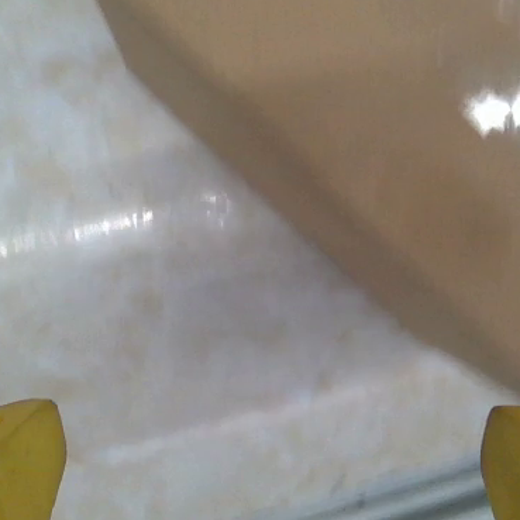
The horizontal offset in the image from the tool tip to the brown cardboard box seen at (x=336, y=33) is 1.5 cm right.
To face the brown cardboard box seen at (x=336, y=33) head-on, the arm should shift in its camera frame up.
Moving straight along its axis, the tool tip reaches the level of the brown cardboard box seen at (x=336, y=33) after 7.2 cm.
